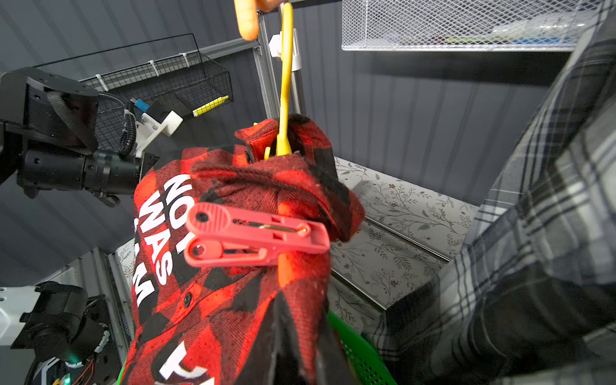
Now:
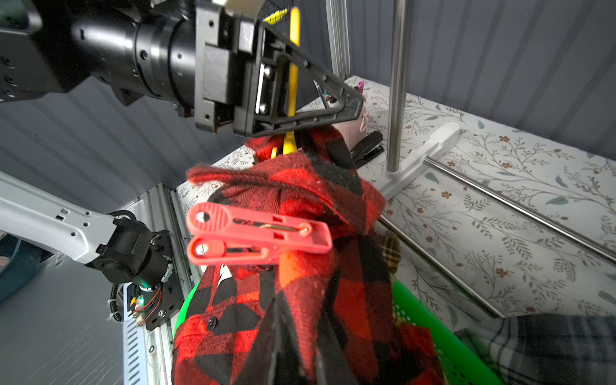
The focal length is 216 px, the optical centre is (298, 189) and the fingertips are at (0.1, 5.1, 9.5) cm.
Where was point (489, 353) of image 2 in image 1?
[373, 341]
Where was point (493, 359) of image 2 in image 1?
[375, 344]
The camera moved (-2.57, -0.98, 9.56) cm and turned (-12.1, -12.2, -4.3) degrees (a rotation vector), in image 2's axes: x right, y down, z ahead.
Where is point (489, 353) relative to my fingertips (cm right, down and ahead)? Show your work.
In image 1: (373, 341)
Lens distortion: small
Corrected for the turn = (373, 341) rotated by (12.1, 12.2, 4.3) degrees = (406, 297)
Disparity in x = 406 − 489 = -83 px
Pixels from centre = 406 − 298 = 108 px
Depth = (focal length × move right − pixels from centre × move ahead) / disparity = (216 × (-2.57) − 108 × 9.56) / (-83) = (-555.12 − 1032.48) / (-83) = -1587.6 / (-83) = 19.1 cm
Right of the camera ≈ 17.0 cm
Down from the camera ≈ 13.6 cm
From the fingertips = (right, down, depth) − fingertips = (17.0, 13.6, 19.1) − (0.1, 5.1, 9.5) = (16.9, 8.5, 9.6) cm
Would the fingertips close on that exact spot? no
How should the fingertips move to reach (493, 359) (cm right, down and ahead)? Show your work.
In image 1: (375, 344)
Lens distortion: small
Corrected for the turn = (375, 344) rotated by (12.1, 12.2, 4.3) degrees = (408, 300)
Disparity in x = 408 − 493 = -85 px
Pixels from centre = 408 − 298 = 110 px
Depth = (focal length × move right − pixels from centre × move ahead) / disparity = (216 × (-2.57) − 110 × 9.56) / (-85) = (-555.12 − 1051.6) / (-85) = -1606.72 / (-85) = 18.9 cm
Right of the camera ≈ 17.2 cm
Down from the camera ≈ 13.9 cm
From the fingertips = (right, down, depth) − fingertips = (17.2, 13.9, 18.9) − (0.1, 5.1, 9.5) = (17.1, 8.8, 9.4) cm
Would the fingertips close on that exact spot? no
